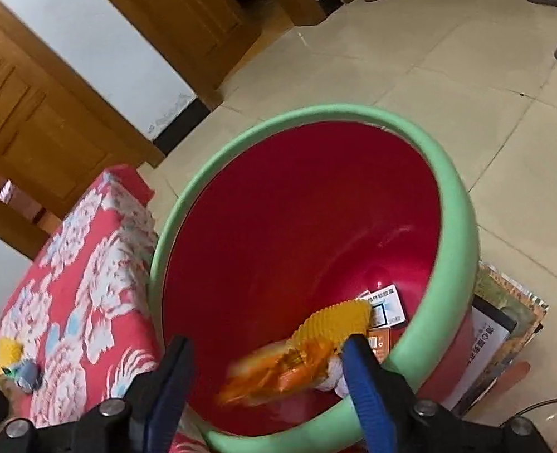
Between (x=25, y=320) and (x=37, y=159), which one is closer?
(x=25, y=320)

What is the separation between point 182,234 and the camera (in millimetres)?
293

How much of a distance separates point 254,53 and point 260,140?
2139mm

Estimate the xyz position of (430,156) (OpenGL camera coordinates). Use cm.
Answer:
(7.8, 3.7, -16.1)

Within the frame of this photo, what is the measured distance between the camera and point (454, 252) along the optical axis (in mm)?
126

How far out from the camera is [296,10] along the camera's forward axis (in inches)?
75.25

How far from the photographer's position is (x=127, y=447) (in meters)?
0.062

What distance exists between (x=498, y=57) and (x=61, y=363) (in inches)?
55.16

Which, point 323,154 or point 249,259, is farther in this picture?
point 249,259

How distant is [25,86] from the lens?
141.3 centimetres

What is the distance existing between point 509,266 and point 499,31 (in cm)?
105.8

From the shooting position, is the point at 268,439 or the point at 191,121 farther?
the point at 191,121

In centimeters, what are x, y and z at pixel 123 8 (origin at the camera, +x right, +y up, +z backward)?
(-74.9, 111.2, -132.6)

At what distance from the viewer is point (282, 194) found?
0.315m

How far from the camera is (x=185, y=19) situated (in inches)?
71.50

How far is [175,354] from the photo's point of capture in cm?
9.7

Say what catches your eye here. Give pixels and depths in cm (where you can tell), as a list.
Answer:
- orange noodle packet (271, 371)
- green-rimmed red bin (455, 214): 13.4 cm

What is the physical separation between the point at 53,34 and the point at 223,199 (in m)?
1.649
